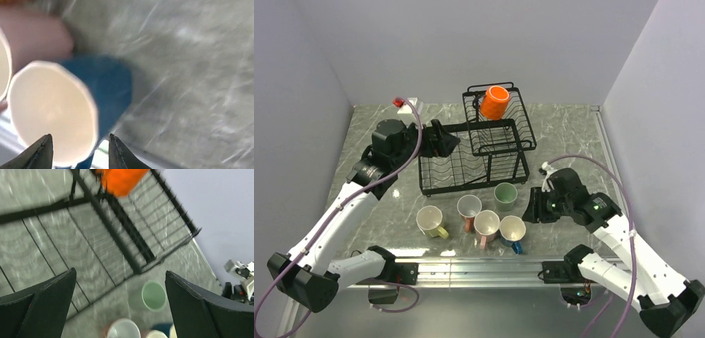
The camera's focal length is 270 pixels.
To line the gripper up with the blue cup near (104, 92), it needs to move 0.6 inches to the right.
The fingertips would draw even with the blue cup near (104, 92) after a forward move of 2.2 inches.
